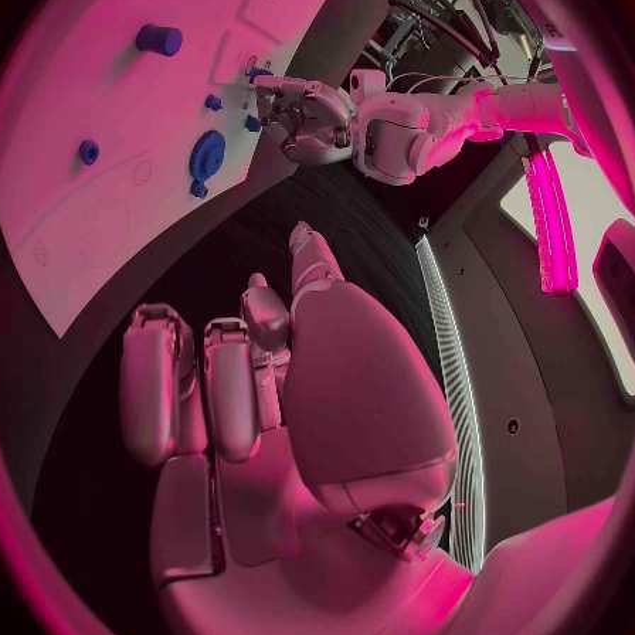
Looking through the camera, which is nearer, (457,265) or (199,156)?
(199,156)

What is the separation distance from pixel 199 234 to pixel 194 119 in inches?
8.57

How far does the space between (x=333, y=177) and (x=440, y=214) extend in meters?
1.894

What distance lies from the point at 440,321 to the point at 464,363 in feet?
1.739

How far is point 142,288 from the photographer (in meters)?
0.224

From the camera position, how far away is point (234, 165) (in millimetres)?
291

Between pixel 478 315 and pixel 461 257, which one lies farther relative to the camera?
pixel 461 257

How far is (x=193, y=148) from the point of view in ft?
0.563

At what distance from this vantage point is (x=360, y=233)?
5.518ft

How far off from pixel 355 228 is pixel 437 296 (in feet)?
4.121

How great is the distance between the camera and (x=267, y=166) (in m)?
0.446

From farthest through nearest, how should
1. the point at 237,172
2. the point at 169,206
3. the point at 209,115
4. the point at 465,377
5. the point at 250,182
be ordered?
the point at 465,377 > the point at 250,182 > the point at 237,172 > the point at 169,206 > the point at 209,115

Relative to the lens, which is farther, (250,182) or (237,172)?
(250,182)

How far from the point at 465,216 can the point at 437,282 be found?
996 millimetres

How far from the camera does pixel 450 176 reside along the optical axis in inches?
86.80

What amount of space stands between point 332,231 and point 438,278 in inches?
64.21

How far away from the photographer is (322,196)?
151.2 centimetres

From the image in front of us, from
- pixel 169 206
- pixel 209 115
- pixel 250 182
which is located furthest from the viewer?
pixel 250 182

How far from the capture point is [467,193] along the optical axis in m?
2.209

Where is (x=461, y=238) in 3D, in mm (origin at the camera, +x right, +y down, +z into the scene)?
(1919, -824, 2045)

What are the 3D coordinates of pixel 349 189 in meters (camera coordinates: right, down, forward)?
(0.373, -1.179, 1.993)

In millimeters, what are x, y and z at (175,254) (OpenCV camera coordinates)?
(-258, -91, 281)

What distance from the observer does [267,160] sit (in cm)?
42.0
